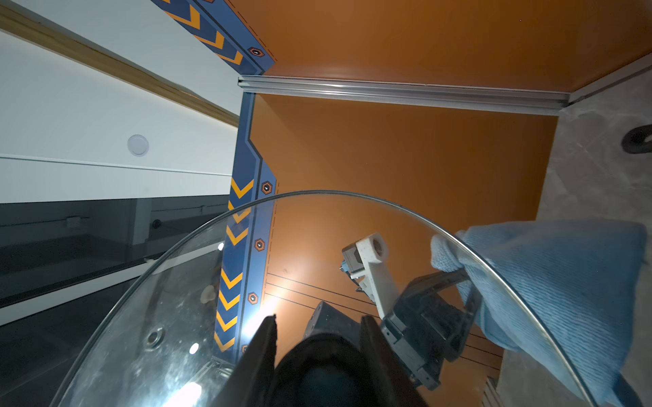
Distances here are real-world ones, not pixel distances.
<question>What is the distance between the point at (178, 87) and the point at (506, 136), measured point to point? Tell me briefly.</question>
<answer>Around 2030mm, point to point.</answer>
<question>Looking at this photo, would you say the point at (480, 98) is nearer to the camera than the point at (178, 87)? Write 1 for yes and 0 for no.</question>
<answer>1</answer>
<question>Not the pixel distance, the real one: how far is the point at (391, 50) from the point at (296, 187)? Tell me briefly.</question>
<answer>I'd say 464mm.</answer>
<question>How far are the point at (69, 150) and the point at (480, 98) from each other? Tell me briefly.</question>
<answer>Around 1881mm.</answer>
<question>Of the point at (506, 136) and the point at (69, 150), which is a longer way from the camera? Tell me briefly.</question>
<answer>That would be the point at (69, 150).</answer>
